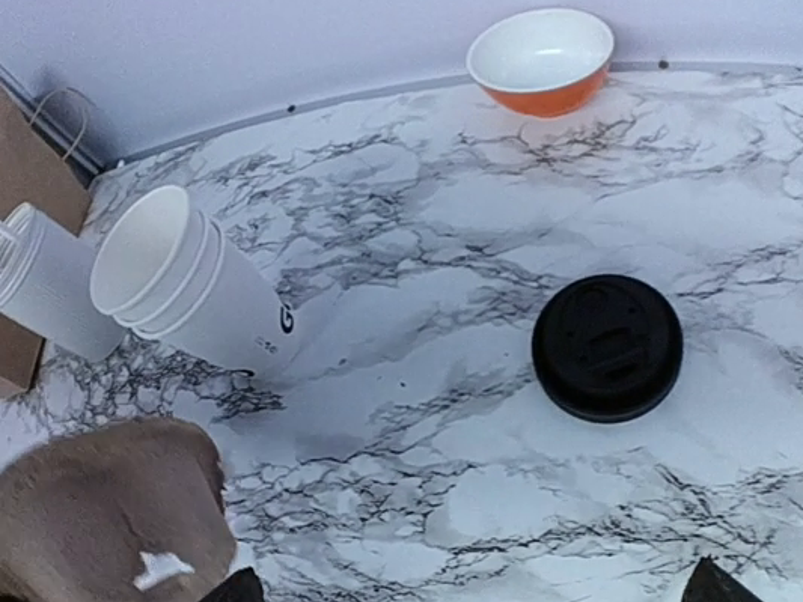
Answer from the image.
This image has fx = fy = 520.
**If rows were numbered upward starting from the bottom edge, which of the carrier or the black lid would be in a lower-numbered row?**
the carrier

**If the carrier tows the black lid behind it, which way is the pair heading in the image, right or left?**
left

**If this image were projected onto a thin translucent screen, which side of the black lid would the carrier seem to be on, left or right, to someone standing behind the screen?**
right

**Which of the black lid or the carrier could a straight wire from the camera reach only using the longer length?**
the black lid

